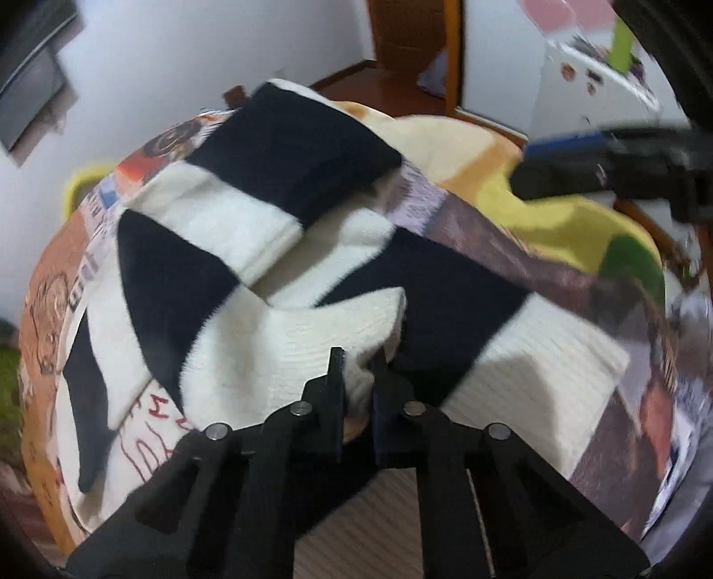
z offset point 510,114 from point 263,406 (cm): 79.7
